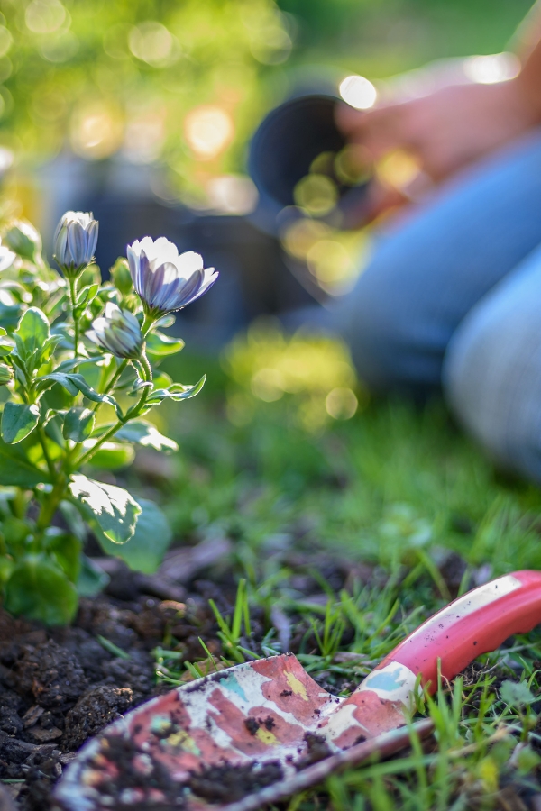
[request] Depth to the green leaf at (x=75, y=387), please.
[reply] Roughly 495 millimeters.
